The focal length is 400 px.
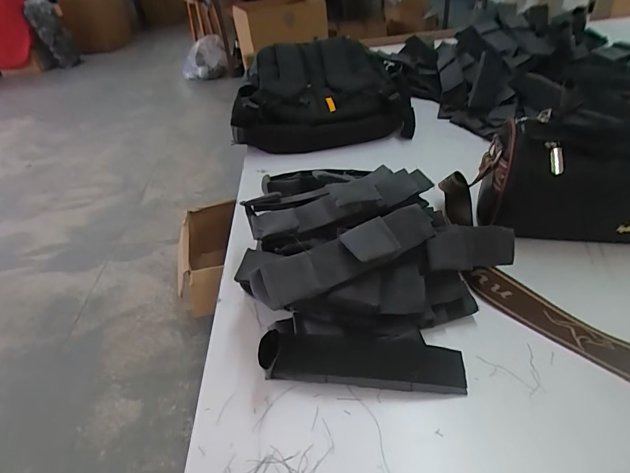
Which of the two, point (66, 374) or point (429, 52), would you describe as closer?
point (429, 52)

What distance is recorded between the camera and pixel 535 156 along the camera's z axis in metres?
0.45

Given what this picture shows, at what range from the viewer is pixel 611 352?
38.8cm

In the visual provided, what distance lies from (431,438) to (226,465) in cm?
17.9

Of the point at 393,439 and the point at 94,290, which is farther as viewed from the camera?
the point at 94,290

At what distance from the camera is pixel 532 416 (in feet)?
1.15

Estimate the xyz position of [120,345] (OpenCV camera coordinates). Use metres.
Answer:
(-0.724, 0.407, 1.478)

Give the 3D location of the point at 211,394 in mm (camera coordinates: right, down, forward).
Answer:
(-103, 158, 395)

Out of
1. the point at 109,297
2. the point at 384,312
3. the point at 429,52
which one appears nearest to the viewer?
the point at 384,312

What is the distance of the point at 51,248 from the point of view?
2300 mm

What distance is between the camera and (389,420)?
1.185ft

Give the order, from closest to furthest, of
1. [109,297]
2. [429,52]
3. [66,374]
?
[429,52], [66,374], [109,297]

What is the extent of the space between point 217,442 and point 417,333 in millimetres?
213

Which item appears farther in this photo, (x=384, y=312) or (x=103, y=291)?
(x=103, y=291)

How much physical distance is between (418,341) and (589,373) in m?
0.16

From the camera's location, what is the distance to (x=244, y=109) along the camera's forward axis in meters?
0.73

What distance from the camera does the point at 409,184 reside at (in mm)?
472

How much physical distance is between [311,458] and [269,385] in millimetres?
82

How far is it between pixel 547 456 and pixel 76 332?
1749 millimetres

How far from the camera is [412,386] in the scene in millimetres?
372

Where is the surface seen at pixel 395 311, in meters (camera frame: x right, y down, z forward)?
(0.080, 0.076, 0.399)

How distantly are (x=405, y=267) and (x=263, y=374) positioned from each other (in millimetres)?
186

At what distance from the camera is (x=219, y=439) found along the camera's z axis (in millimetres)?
361
